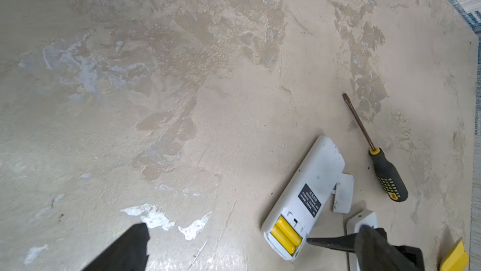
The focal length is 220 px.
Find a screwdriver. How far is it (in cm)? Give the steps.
Location: (383, 165)
Endpoints: (343, 99), (402, 201)
Apparent size = sqrt((402 - 343)**2 + (201 - 99)**2) = 118 px
Actual size ~ 17.9 cm
Distance = focal length * actual size / apparent size = 220 * 17.9 / 118 = 33.4 cm
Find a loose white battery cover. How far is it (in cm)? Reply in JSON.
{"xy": [343, 196], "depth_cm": 30.3}
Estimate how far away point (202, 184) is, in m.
0.206
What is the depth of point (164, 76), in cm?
19.2
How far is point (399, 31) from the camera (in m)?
0.402
